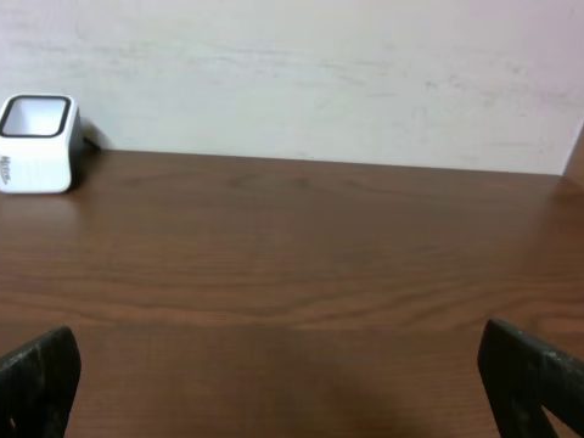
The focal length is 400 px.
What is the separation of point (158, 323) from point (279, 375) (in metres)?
0.10

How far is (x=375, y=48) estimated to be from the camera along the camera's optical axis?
0.55m

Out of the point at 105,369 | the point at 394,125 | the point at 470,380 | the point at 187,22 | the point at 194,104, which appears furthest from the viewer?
the point at 394,125

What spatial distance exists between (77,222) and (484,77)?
23.03 inches

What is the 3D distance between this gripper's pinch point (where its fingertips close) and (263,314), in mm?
242

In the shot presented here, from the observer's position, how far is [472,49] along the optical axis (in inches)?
22.40

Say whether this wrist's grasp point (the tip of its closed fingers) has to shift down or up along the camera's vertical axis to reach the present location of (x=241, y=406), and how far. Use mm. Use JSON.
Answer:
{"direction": "down", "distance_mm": 89}

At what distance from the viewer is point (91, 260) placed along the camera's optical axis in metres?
0.36

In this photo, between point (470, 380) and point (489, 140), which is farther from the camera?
point (489, 140)

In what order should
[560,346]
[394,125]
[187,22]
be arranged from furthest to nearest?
[394,125]
[187,22]
[560,346]

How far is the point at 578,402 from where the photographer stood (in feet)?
0.23

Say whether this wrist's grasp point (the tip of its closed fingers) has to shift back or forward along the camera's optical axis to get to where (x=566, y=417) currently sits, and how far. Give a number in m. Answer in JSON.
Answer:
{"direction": "back", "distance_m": 0.023}

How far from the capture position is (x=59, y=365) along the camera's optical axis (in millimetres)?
83

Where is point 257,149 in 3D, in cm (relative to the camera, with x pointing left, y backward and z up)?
(5.4, -60.9, 10.8)

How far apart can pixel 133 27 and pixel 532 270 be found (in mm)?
561

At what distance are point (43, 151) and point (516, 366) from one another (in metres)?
0.49

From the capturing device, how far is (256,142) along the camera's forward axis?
60.4 centimetres

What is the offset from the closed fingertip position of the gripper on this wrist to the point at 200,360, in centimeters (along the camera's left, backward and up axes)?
(6.2, -18.9, -6.9)

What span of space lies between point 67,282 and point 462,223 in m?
0.45

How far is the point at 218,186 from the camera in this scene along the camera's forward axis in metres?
0.52

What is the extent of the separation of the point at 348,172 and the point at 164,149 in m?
0.28

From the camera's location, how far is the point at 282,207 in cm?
49.2

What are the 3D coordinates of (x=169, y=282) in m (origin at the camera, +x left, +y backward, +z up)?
(0.111, -0.351, -0.058)

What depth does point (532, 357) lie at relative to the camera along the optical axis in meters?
0.08

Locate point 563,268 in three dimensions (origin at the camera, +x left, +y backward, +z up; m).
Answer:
(-0.294, -0.441, -0.053)

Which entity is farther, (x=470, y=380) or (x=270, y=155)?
(x=270, y=155)

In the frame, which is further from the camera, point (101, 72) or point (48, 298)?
point (101, 72)
